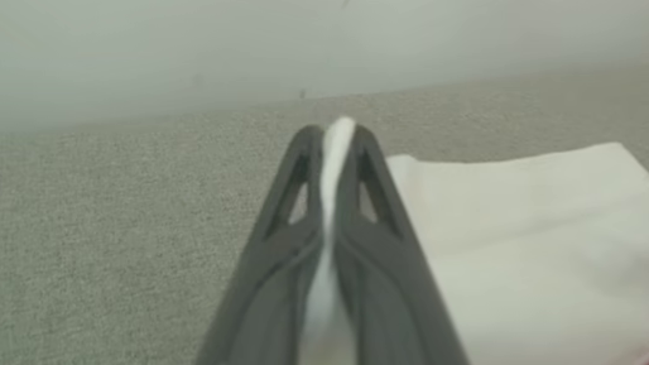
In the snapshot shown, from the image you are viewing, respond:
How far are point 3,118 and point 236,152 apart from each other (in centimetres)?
21.8

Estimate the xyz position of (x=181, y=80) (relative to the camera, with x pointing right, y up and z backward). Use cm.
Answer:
(-11.2, 7.9, -47.0)

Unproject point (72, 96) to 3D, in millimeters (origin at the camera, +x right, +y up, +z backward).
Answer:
(-185, 63, -443)

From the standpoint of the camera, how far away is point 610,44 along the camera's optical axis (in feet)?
2.099

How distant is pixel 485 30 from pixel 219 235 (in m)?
0.392

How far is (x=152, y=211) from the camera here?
10.59 inches

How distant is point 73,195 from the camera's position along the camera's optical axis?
0.894 feet

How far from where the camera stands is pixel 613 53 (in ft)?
2.120

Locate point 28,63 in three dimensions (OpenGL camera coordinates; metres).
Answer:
(-0.206, 0.082, -0.417)

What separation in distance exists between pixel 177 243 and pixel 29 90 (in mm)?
246

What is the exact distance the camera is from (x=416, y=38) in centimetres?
53.6

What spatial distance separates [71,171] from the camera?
0.287 meters

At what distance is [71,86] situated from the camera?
438 millimetres

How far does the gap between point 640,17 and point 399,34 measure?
291 mm

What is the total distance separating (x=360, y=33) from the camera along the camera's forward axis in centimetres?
51.0

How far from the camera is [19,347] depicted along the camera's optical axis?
204mm

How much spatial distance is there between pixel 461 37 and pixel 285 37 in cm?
17.2
